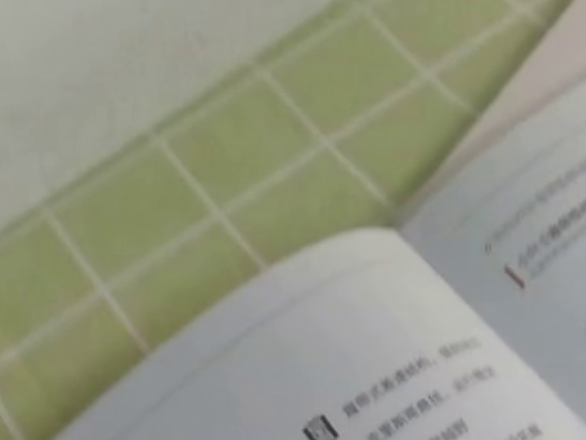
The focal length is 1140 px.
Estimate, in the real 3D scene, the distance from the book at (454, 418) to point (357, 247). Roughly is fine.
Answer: The distance is about 7 centimeters.
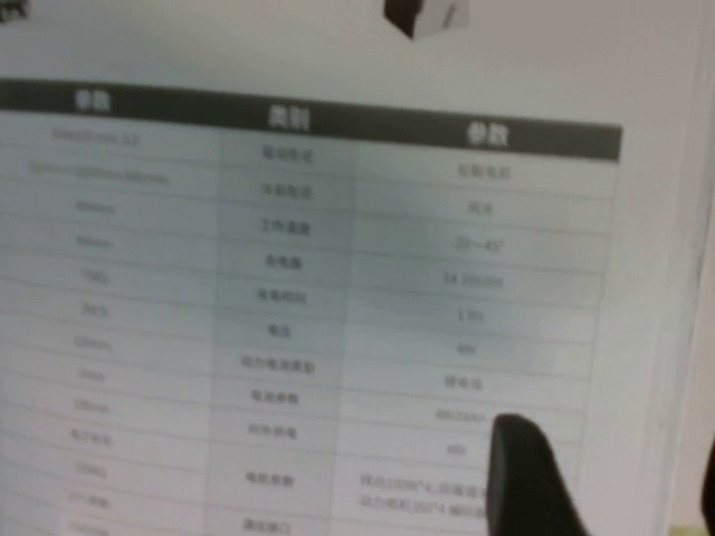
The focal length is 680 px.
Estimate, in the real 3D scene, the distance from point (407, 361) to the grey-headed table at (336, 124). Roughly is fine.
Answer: The distance is about 6 centimeters.
